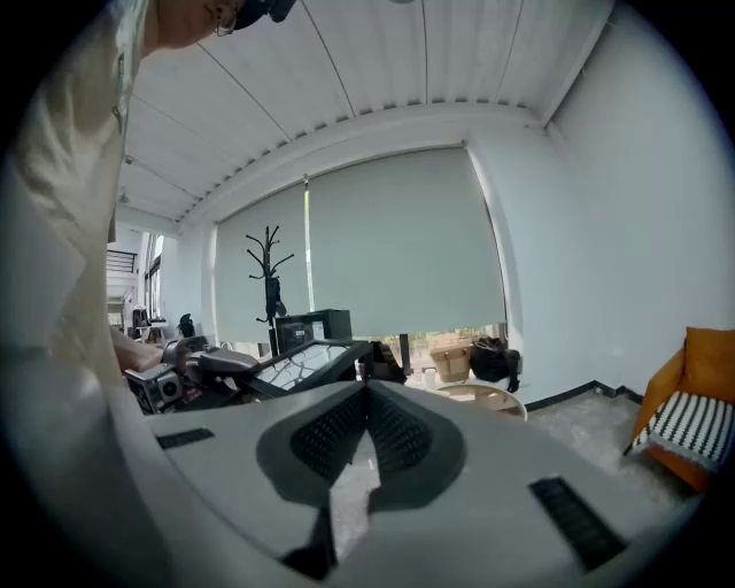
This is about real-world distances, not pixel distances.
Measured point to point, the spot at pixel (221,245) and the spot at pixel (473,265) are 312 cm apart.
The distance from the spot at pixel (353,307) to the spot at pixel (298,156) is 172 cm.
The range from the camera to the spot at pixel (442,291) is 136 cm.
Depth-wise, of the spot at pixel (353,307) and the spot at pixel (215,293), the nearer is the spot at pixel (353,307).
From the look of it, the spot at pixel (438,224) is 138 cm from the camera.
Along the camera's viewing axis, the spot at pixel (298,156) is 150 cm out.
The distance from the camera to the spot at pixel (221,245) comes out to 201 cm.
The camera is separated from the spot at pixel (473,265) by 131 cm.
